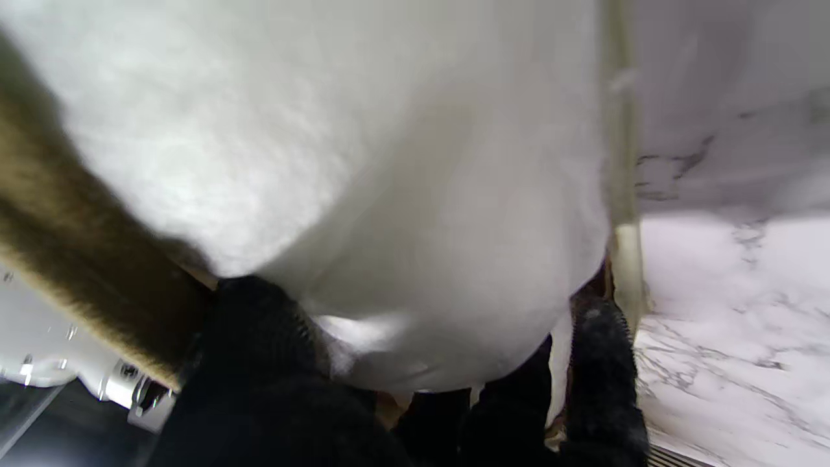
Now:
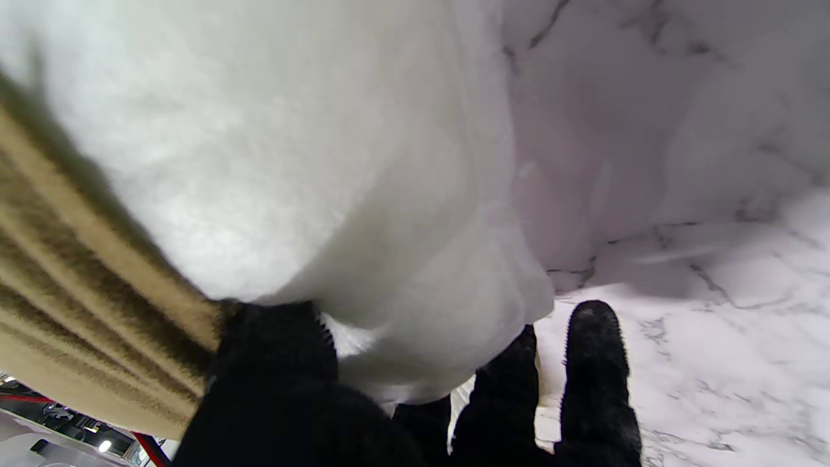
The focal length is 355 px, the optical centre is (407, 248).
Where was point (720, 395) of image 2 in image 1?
[795, 310]
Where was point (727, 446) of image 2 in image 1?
[777, 364]
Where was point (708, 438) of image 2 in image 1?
[758, 355]
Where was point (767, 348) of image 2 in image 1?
out of view
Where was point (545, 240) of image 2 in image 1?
[652, 116]
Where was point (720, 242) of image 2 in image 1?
out of view
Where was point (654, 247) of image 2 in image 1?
[798, 123]
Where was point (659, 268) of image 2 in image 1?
[791, 153]
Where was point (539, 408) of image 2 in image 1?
hidden
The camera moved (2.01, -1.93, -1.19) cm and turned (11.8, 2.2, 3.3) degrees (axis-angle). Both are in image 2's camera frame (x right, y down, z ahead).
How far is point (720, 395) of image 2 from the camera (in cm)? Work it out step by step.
In image 1: (795, 310)
Lens distortion: too large to triangulate
Depth by eye ≈ 15.8 cm
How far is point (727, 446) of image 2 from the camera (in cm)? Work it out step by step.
In image 1: (777, 364)
Lens distortion: too large to triangulate
Depth by eye ≈ 18.6 cm
